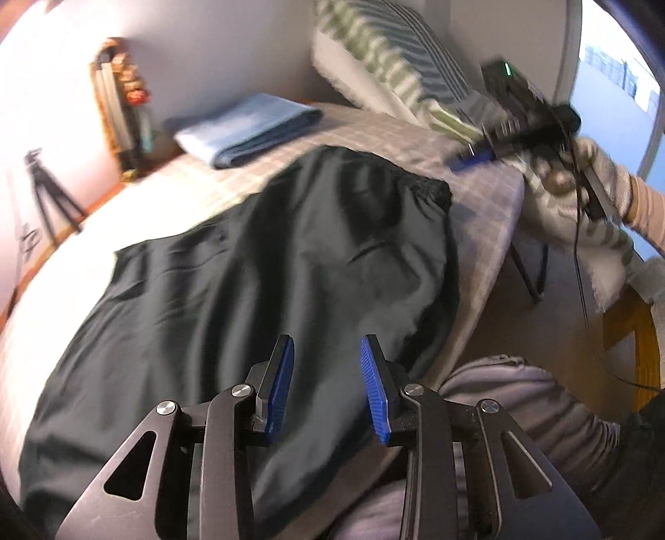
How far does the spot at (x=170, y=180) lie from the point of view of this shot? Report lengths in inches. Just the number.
14.4

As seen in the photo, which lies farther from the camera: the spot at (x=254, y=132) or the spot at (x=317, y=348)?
spot at (x=254, y=132)

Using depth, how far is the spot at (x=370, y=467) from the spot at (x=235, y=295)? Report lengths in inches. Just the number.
6.7

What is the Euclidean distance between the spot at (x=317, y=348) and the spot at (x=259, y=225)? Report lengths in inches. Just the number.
5.3

